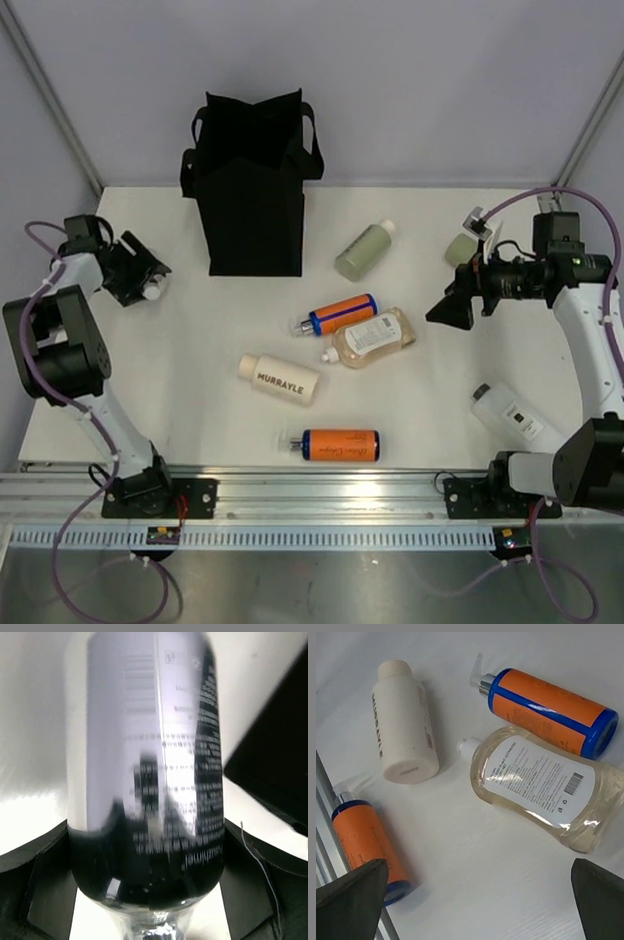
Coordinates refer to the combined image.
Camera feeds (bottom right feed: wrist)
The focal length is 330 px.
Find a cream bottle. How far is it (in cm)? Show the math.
Pixel: (403, 720)
Endpoints: (391, 660), (413, 783)
Size in the image = √((413 − 391)² + (783 − 660)²) = 125 px
Actual size ≈ 16.1 cm
Distance from the camera = focal length × actual size ÷ size in the image = 330 × 16.1 ÷ 125 = 42.5 cm
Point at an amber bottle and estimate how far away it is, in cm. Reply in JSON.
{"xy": [550, 787], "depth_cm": 32.4}
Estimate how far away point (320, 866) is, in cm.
48.6
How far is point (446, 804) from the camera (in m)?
0.420
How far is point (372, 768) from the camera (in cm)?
47.9
